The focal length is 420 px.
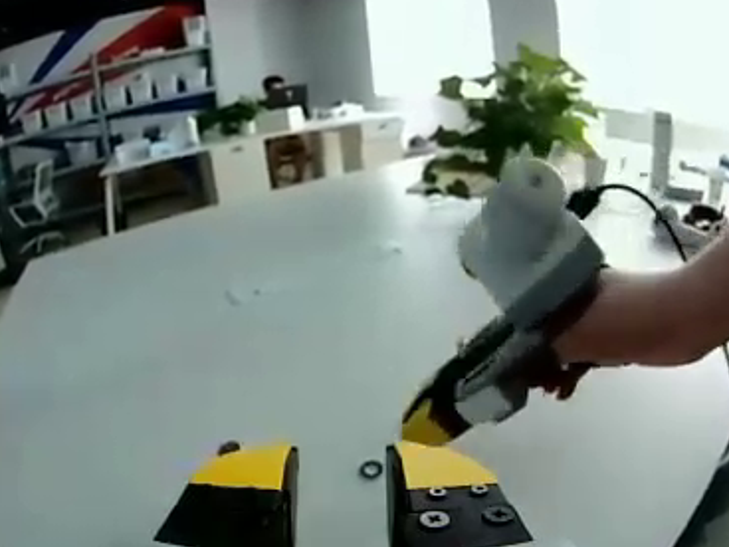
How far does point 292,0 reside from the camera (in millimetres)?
5095

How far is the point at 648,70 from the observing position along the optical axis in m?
1.821

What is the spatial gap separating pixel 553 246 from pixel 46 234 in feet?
15.958

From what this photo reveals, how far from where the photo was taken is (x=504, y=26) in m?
2.580

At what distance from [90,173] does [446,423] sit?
5.614m

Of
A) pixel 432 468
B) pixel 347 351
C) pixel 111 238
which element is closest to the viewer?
pixel 432 468

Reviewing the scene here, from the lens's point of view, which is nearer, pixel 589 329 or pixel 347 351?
pixel 589 329

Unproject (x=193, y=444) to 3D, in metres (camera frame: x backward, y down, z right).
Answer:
(-0.342, 0.160, -0.155)

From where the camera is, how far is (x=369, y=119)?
339.9cm

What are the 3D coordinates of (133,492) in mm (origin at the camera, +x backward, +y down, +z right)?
(-285, 192, -194)

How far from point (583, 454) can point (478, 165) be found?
712 mm

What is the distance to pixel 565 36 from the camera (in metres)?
2.211

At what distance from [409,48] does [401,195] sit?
3.448 meters

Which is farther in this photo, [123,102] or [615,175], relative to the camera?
[123,102]

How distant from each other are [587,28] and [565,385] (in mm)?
2751

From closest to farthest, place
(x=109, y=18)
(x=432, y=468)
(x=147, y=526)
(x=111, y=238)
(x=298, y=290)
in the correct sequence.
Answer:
(x=432, y=468)
(x=147, y=526)
(x=298, y=290)
(x=111, y=238)
(x=109, y=18)

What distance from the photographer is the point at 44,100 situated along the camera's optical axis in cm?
390.7

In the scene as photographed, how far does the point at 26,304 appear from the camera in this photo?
0.635m

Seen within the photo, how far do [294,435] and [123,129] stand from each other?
218.58 inches

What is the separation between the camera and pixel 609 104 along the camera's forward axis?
215.6 cm

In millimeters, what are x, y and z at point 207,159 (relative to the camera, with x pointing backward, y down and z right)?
(-3014, -885, -1217)

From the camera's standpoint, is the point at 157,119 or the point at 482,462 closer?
the point at 482,462

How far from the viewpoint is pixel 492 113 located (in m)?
0.894
